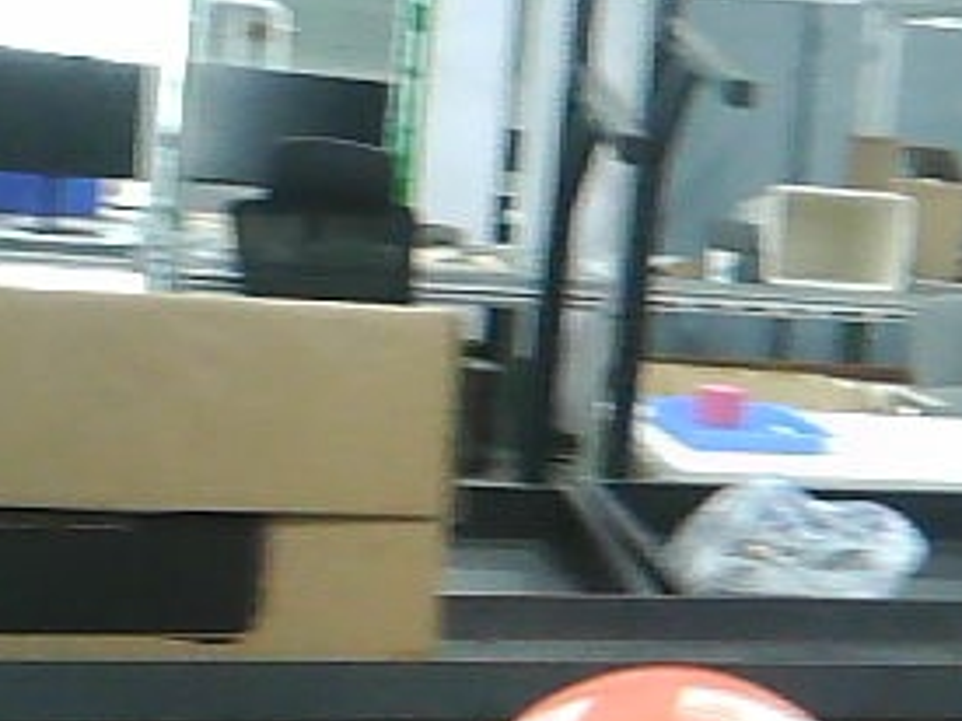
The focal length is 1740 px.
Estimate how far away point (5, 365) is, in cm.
96.0
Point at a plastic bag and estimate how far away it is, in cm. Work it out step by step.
Position in the image: (760, 537)
Edge pixels: (673, 539), (921, 539)
Apparent size = 921 − 673 = 248 px
Actual size ≈ 26.6 cm
Distance = focal length × actual size / apparent size = 1740 × 26.6 / 248 = 186.6 cm
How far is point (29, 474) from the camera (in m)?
0.968
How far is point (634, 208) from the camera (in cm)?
187.0
